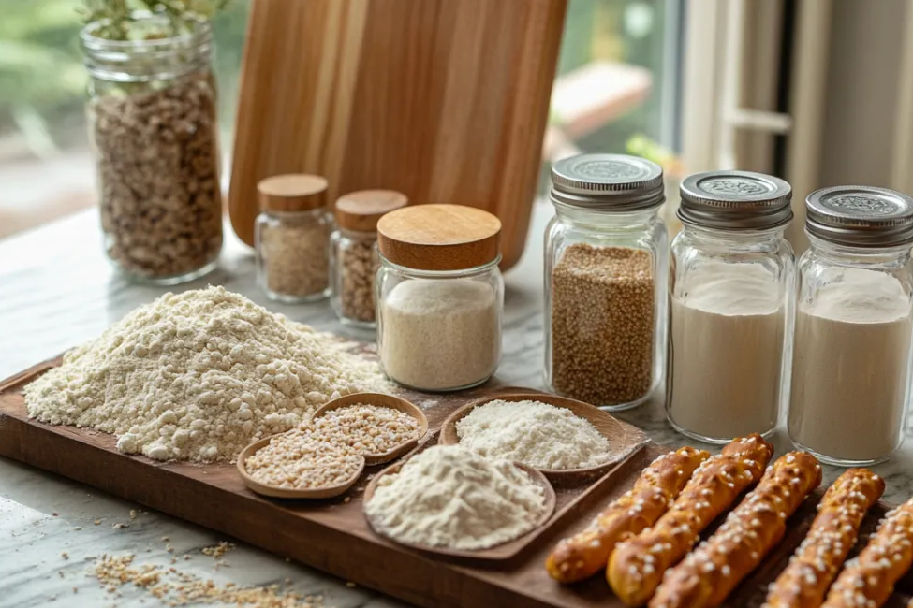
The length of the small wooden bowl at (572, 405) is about 9.8 centimetres.
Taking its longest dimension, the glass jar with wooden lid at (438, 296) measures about 10.5 centimetres.
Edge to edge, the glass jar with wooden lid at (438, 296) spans 7.0 centimetres.
